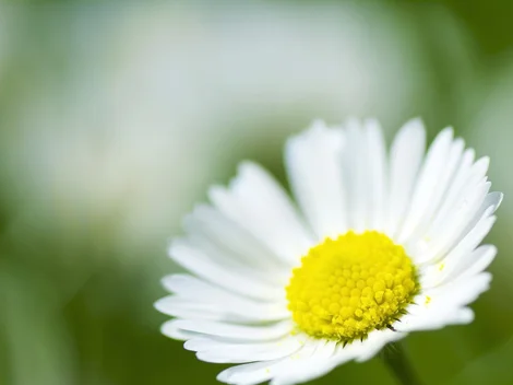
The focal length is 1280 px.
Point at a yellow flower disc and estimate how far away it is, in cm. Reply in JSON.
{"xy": [352, 287], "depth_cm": 7.8}
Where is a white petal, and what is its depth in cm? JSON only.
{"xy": [222, 311], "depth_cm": 8.1}
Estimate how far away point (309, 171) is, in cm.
9.0
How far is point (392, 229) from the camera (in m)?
0.082
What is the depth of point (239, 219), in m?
0.090
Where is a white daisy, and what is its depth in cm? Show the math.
Location: (332, 254)
Edges: (162, 329), (489, 185)
Size in pixels = √((489 − 162)² + (329 − 185)²) = 357 px
True size ≈ 2.2 cm
Distance from the camera = focal length × true size ÷ size in pixels = 1280 × 2.2 ÷ 357 = 7.9 cm
